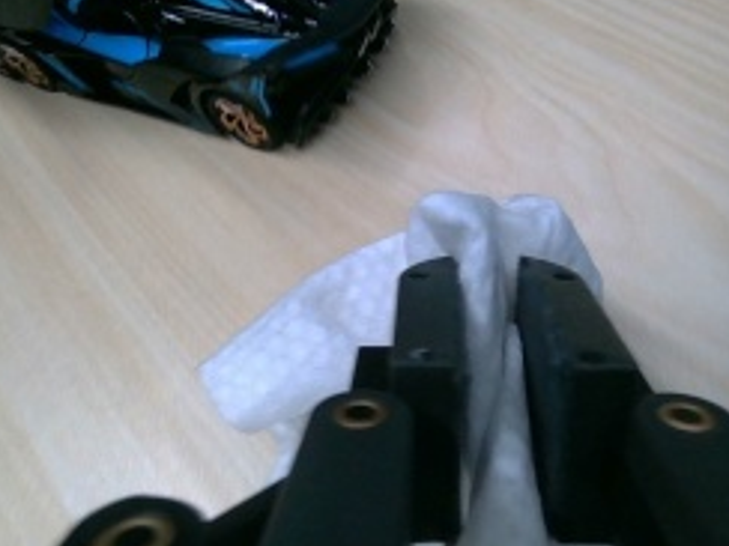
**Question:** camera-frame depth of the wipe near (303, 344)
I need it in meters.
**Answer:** 0.110 m

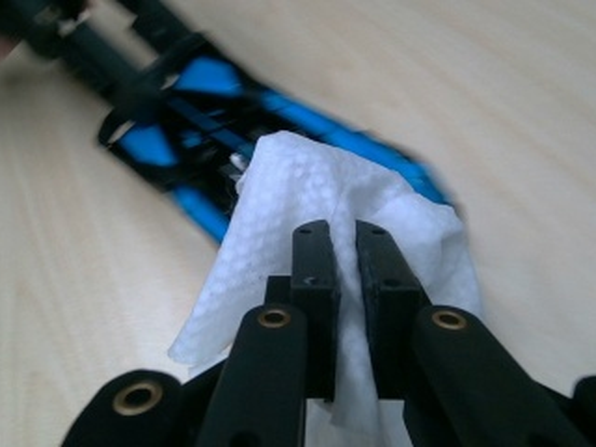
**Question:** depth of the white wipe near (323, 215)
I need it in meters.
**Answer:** 0.097 m

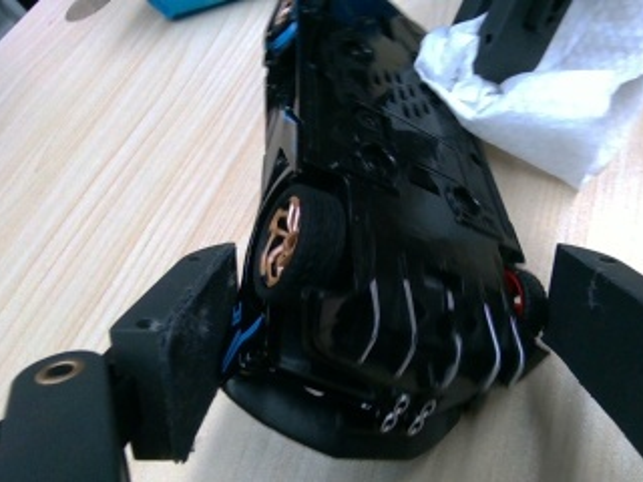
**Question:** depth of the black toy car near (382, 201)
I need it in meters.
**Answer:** 0.083 m

